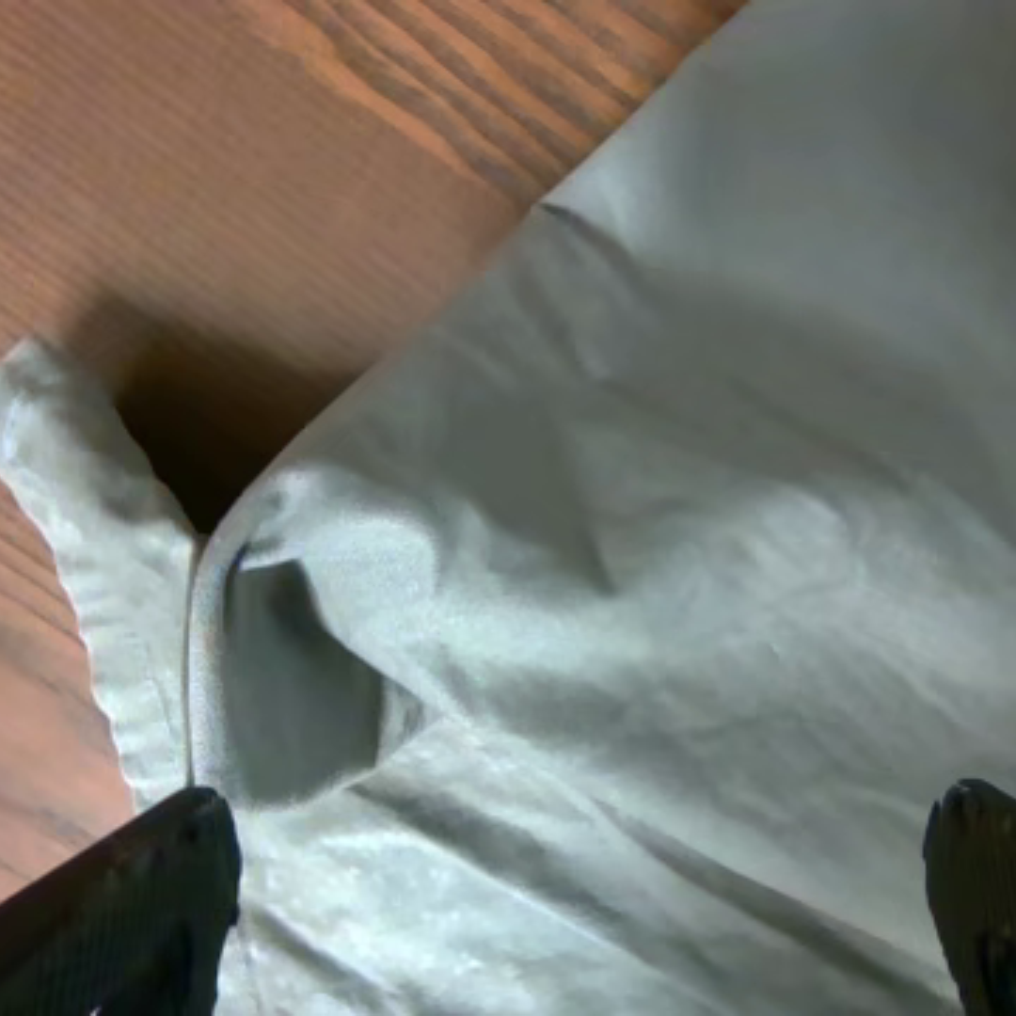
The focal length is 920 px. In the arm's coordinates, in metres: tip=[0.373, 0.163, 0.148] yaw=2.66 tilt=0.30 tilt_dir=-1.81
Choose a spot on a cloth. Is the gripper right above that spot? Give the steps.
Cloth: at (910, 467)
Spot straight below the gripper: (622, 538)
Offset right in the image ≈ 0.076 m
Offset up in the image ≈ 0.021 m
Image right, in the arm's axes = (cos(yaw), sin(yaw)) = (cos(2.66), sin(2.66)) = (-0.886, 0.463)
Image up, in the arm's axes = (-sin(yaw), cos(yaw)) = (-0.463, -0.886)
Move = offset right · image right + offset up · image up = 0.076 · (-0.886, 0.463) + 0.021 · (-0.463, -0.886) = (-0.077, 0.017) m
Target = tip + move = (0.373, 0.163) + (-0.077, 0.017) = (0.296, 0.180) m
Length of the move = √((-0.077)² + 0.017²) = 0.079 m
Lined up (within 0.02 m)? 0.079 ≥ 0.02, so no
